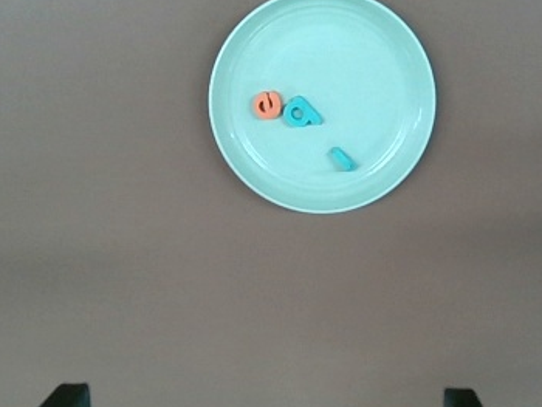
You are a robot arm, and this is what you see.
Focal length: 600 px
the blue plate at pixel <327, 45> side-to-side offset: right 28 mm
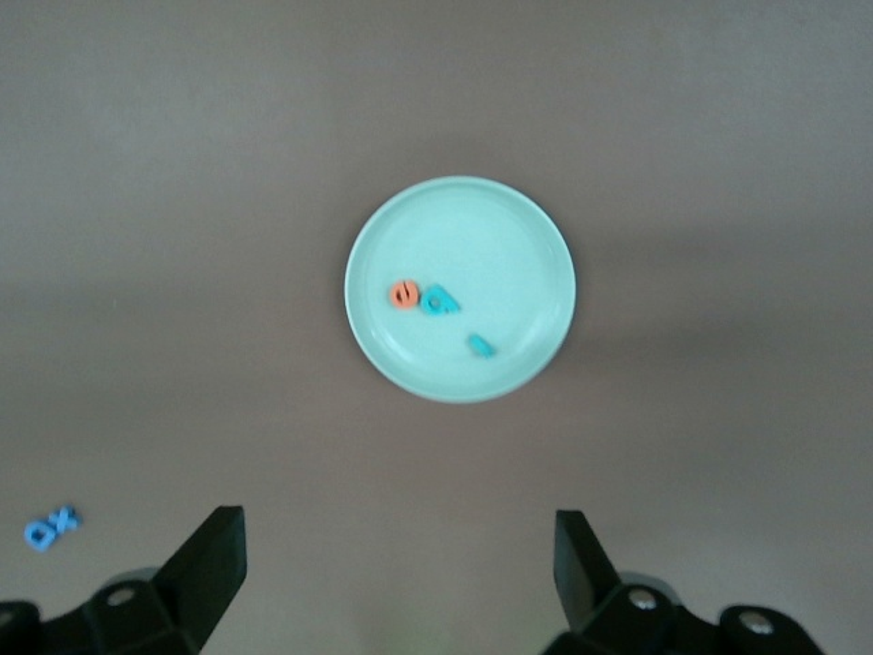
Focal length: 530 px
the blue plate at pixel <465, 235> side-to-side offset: right 36 mm
